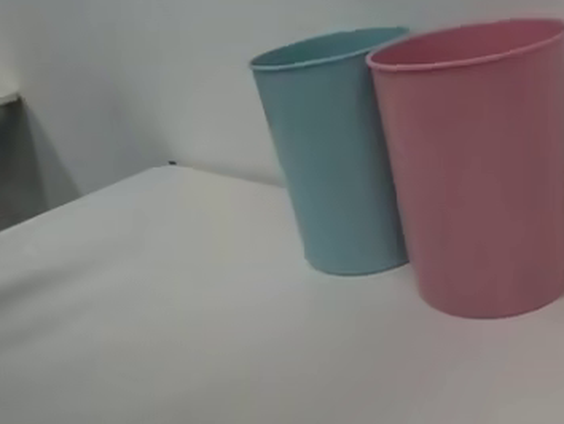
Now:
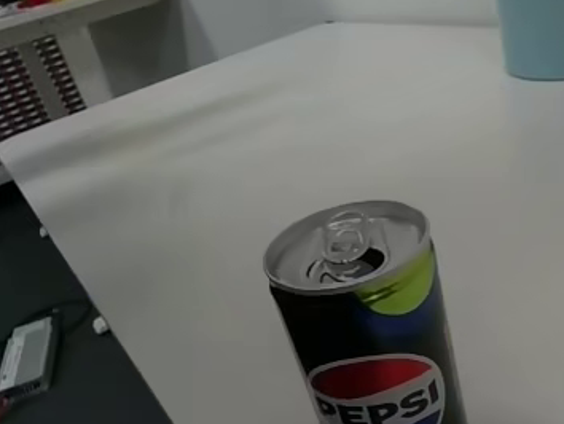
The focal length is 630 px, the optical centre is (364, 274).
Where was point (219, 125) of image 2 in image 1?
[35, 309]
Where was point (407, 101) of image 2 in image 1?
[212, 292]
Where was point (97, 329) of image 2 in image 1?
out of view
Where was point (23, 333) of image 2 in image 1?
out of view
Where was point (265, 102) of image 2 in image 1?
[85, 279]
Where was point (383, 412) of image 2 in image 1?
out of view
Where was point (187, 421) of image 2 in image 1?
out of view
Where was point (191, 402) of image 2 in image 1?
out of view
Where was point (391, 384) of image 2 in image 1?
out of view
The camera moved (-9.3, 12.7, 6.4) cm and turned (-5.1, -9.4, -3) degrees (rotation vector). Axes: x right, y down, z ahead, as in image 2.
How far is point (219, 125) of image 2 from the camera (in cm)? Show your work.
Match in image 1: (35, 309)
Lens distortion: small
Without the rotation = (35, 309) rotated by (5.1, 9.4, 3) degrees = (157, 239)
Disparity in y = 239 - 125 = 114 px
Pixels from centre = 239 - 274 = -35 px
Depth = (focal length · move down - pixels from centre · move ahead) / disparity = (630 · 12.7 - (-35) · 6.4) / 114 = (8001 - (-224)) / 114 = 8225 / 114 = 72.1 cm
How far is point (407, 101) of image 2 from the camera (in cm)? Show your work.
Match in image 1: (212, 292)
Lens distortion: small
Without the rotation = (212, 292) rotated by (5.1, 9.4, 3) degrees = (319, 231)
Disparity in y = 231 - 101 = 130 px
Pixels from centre = 231 - 274 = -43 px
Depth = (focal length · move down - pixels from centre · move ahead) / disparity = (630 · 12.7 - (-43) · 6.4) / 130 = (8001 - (-275.2)) / 130 = 8276.2 / 130 = 63.7 cm
